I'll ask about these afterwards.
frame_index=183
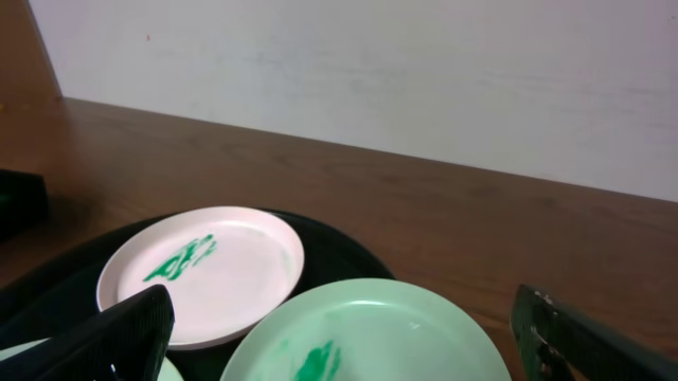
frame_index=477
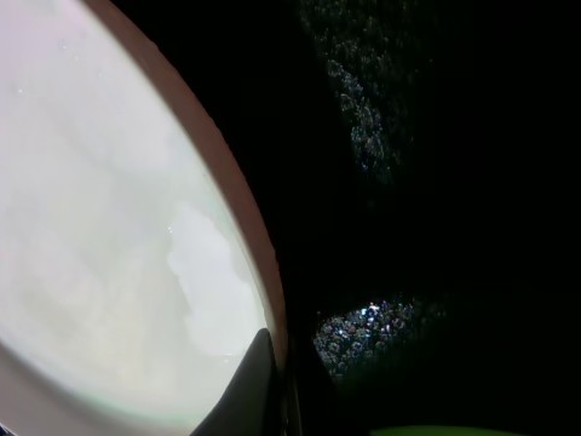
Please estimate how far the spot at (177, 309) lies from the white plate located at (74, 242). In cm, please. My estimate is 3.9 cm.
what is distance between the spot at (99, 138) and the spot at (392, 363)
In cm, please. They're about 9.4 cm apart.
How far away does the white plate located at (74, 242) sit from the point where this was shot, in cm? 11.8 cm from the camera.
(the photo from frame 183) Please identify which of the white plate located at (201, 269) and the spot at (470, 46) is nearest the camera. The white plate located at (201, 269) is nearer the lens.
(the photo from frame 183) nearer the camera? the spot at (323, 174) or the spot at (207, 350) The spot at (207, 350) is closer to the camera.
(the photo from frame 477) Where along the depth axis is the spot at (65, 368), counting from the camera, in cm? 14.7 cm or so.
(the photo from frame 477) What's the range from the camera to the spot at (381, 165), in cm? Estimated at 8.1 cm.
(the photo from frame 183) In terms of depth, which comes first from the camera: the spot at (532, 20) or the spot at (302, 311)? The spot at (302, 311), it seems.
